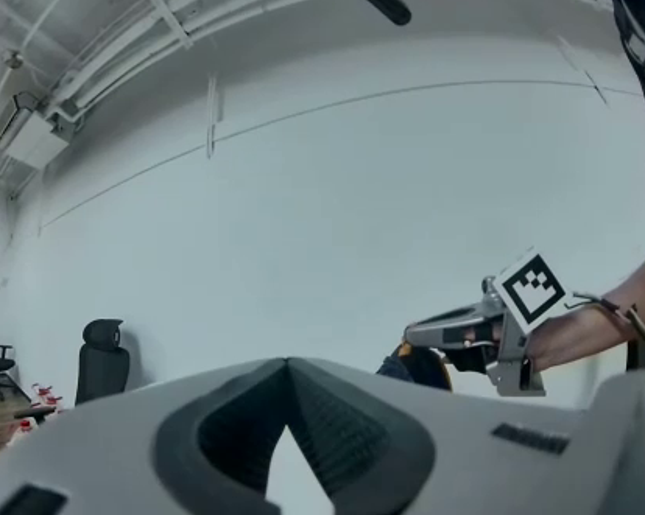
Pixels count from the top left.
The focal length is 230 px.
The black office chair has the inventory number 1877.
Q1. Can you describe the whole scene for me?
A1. This is a wide-angle view from a gripper, with its dark fingers at the bottom and a big pale wall behind. On the right, a person's arm reaches in with a metal device carrying a black-and-white square marker. A black office chair stands on the left, and pipes run along the ceiling in the upper left.

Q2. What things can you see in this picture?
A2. I can see dark gripper fingers, a black office chair, a person's arm with a handheld metal device, a black-and-white square marker, a large pale wall and ceiling pipes.

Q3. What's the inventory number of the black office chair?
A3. It's 1877.

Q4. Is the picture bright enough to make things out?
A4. Yes, the scene is lit well enough to make out the main things, though the image is a little soft.

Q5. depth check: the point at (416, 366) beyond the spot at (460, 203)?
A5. No.

